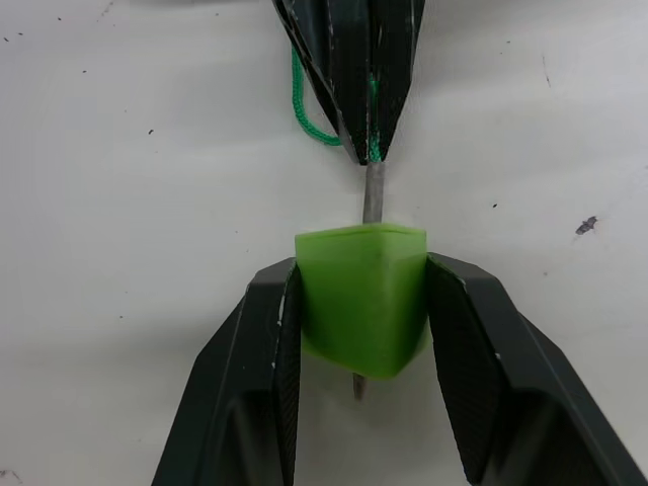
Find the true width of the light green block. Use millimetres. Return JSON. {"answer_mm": 27}
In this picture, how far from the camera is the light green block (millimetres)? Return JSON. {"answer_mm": 82}
